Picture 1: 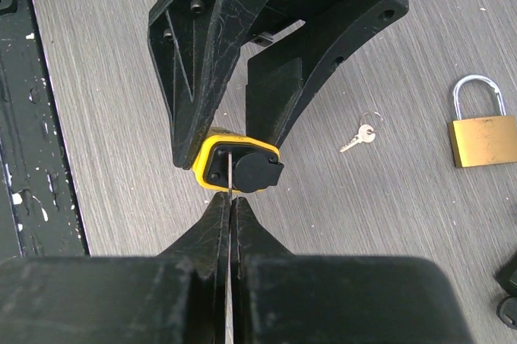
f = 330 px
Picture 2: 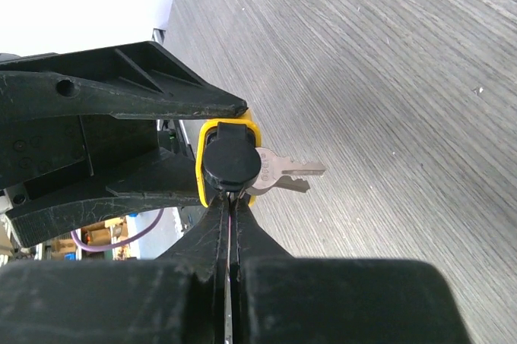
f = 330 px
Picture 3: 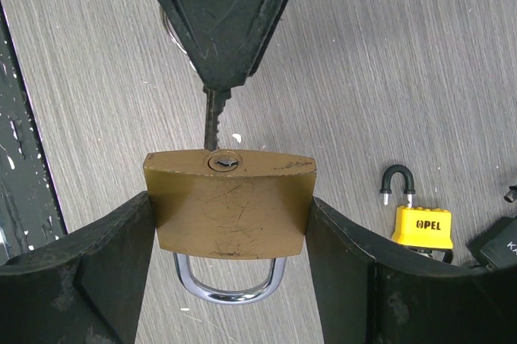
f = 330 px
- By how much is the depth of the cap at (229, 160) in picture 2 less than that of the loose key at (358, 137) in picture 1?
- 227 mm
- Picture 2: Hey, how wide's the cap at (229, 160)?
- 22 mm
